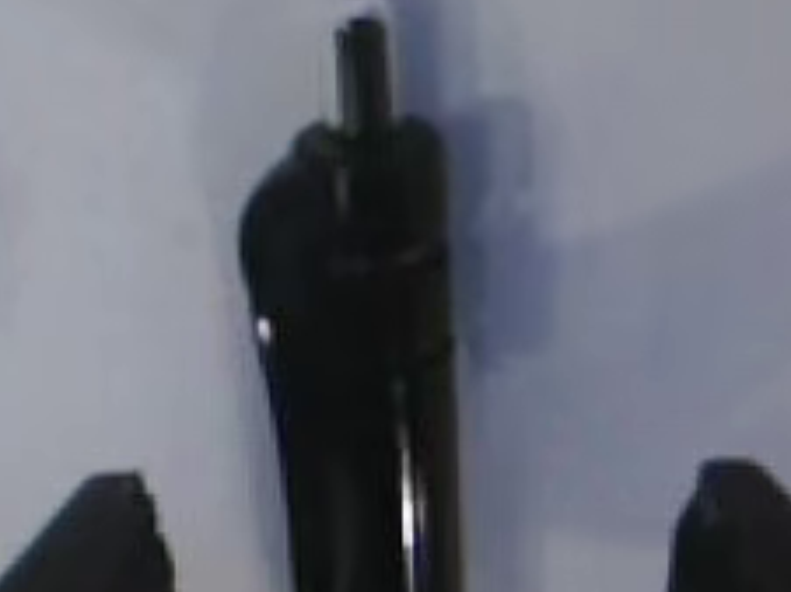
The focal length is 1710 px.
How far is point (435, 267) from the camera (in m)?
0.13
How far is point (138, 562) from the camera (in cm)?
10.4
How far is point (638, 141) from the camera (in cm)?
13.1
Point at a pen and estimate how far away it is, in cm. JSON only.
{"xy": [348, 267], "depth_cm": 12.7}
